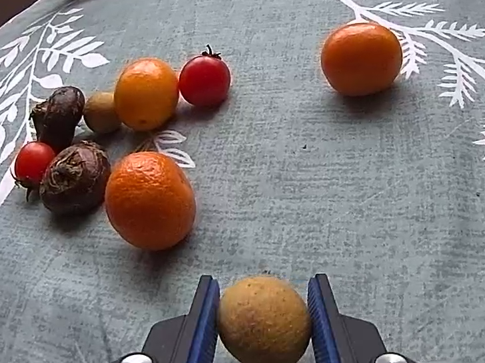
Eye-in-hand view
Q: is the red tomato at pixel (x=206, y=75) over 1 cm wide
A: Yes.
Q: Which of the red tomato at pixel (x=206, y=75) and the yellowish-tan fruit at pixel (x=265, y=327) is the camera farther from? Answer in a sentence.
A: Between the yellowish-tan fruit at pixel (x=265, y=327) and the red tomato at pixel (x=206, y=75), the one that lies farther from the camera is the red tomato.
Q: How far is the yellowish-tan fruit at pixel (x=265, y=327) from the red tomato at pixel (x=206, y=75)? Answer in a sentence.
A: Taking depth into account, the yellowish-tan fruit at pixel (x=265, y=327) and the red tomato at pixel (x=206, y=75) are 16 cm apart.
